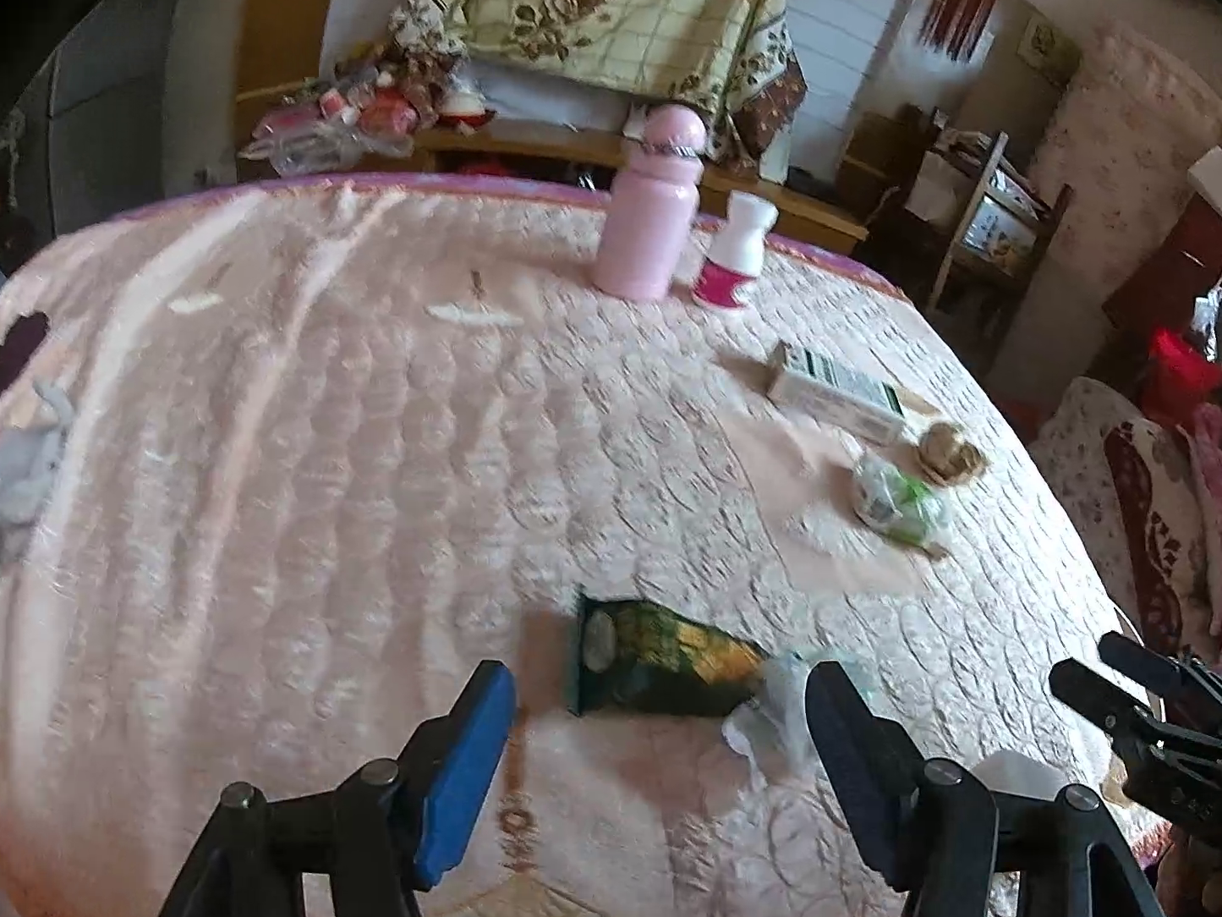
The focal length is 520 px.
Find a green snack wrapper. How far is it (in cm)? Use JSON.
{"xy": [657, 661], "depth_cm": 18.2}
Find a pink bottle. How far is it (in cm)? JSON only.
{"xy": [648, 208], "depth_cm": 33.8}
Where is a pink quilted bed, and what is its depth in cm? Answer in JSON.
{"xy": [318, 480], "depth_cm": 21.5}
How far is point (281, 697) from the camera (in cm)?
15.2
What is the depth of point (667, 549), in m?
0.247
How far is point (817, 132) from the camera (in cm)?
126.3
